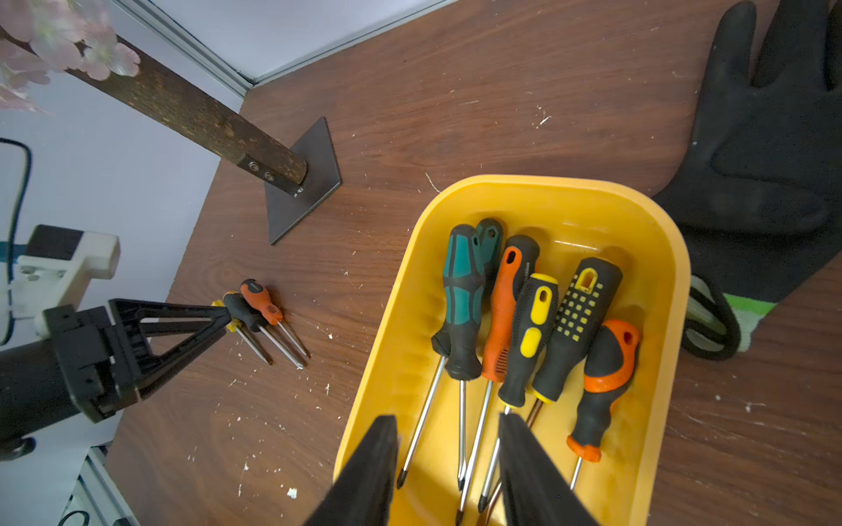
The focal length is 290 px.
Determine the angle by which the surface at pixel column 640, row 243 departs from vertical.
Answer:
Approximately 9 degrees.
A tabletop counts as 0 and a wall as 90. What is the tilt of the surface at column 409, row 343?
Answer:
Approximately 81 degrees.
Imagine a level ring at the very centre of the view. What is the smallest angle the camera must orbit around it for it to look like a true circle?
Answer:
Approximately 37 degrees.
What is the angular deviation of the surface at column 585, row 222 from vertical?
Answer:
Approximately 7 degrees.
